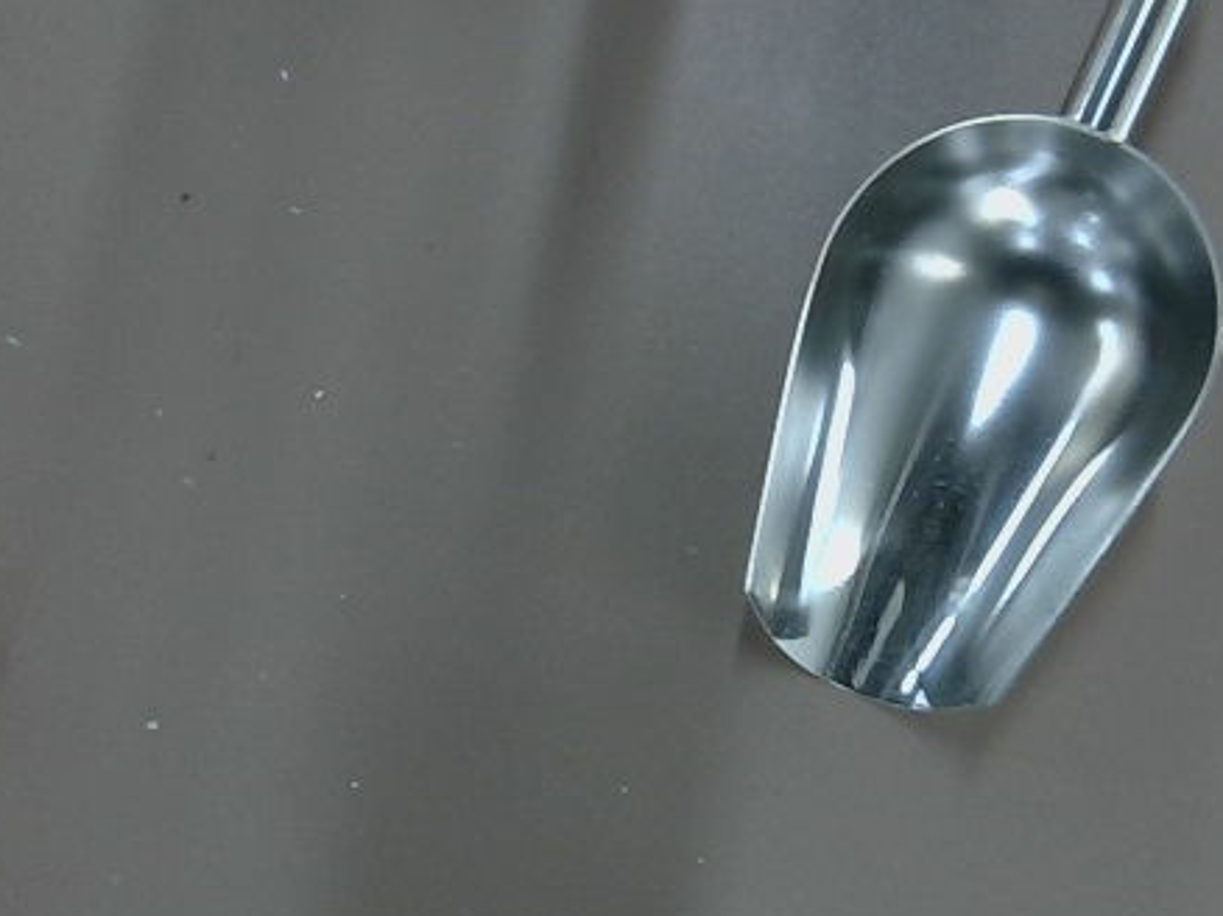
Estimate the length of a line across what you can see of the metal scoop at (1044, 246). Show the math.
Actual size ≈ 8.9 cm
Endpoints: (866, 182), (1218, 308)
Size in pixels = √((1218 − 866)² + (308 − 182)²) = 374 px
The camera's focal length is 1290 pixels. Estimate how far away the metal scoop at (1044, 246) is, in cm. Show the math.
Distance = focal length × actual size ÷ size in pixels = 1290 × 8.9 ÷ 374 = 30.7 cm
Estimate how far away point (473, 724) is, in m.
0.33
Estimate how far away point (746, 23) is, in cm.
36.1
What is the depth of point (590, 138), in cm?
35.7
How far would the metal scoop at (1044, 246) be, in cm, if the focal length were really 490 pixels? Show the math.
Distance = focal length × actual size ÷ size in pixels = 490 × 8.9 ÷ 374 = 11.7 cm
